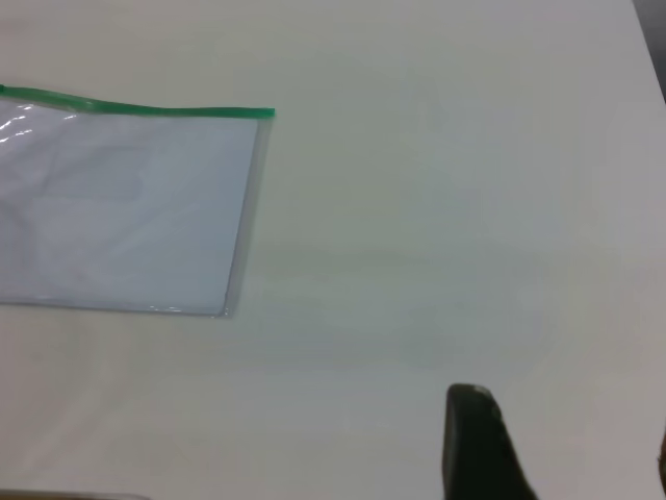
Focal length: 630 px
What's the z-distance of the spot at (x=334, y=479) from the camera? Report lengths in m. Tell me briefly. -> Along the camera's viewing axis, the spot at (x=334, y=479) is 0.416 metres out.
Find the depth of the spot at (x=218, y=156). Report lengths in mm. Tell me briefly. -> From the viewpoint of this photo, the spot at (x=218, y=156) is 570 millimetres away.
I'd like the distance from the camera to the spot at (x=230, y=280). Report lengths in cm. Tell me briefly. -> The spot at (x=230, y=280) is at a depth of 50.1 centimetres.
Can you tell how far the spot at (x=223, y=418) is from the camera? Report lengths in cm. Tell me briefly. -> Measured from the camera, the spot at (x=223, y=418) is 44.3 centimetres away.
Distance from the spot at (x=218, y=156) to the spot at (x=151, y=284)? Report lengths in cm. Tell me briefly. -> The spot at (x=218, y=156) lies at a distance from the spot at (x=151, y=284) of about 13.7 centimetres.
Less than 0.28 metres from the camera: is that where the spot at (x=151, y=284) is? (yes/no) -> no
